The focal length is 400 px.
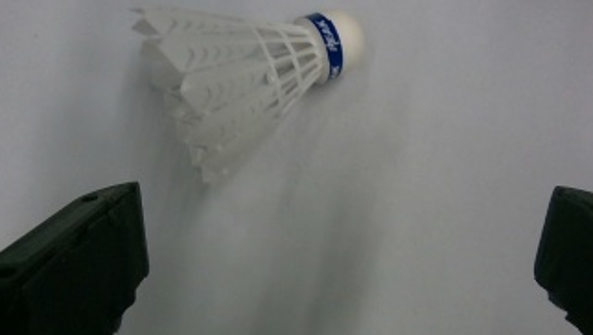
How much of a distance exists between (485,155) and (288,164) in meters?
0.084

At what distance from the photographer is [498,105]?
0.563 ft

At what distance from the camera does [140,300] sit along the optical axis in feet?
0.528

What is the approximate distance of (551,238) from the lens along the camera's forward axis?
0.082m

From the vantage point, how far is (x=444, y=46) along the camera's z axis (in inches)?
6.82

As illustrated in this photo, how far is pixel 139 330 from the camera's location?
16.0 cm

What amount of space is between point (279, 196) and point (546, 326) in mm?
126

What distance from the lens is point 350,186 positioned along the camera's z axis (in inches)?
6.58

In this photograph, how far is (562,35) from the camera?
0.573 ft

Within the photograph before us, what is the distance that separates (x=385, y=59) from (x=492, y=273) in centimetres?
10.2

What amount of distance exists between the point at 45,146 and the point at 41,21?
0.052 m

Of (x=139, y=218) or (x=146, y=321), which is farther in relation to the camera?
(x=146, y=321)

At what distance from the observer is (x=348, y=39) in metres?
0.148

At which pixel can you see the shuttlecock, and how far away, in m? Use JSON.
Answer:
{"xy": [249, 69], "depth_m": 0.124}

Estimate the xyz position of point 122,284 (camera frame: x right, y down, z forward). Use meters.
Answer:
(-0.035, 0.024, 0.080)

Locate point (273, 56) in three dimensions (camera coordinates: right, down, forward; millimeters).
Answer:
(-7, -36, 132)

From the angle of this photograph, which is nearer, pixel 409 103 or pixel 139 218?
pixel 139 218
